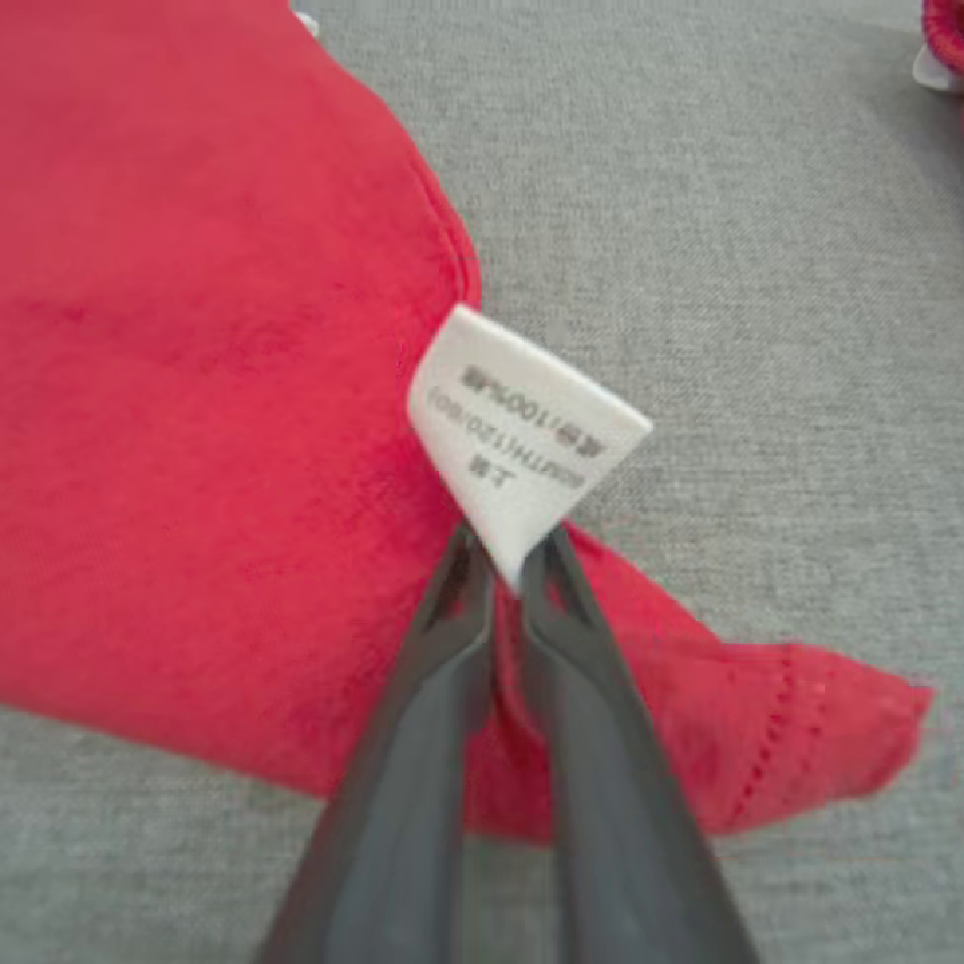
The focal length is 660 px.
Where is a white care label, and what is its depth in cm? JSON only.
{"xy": [522, 429], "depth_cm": 7.6}
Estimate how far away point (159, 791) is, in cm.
8.3
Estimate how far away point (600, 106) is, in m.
0.156
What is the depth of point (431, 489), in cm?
9.8
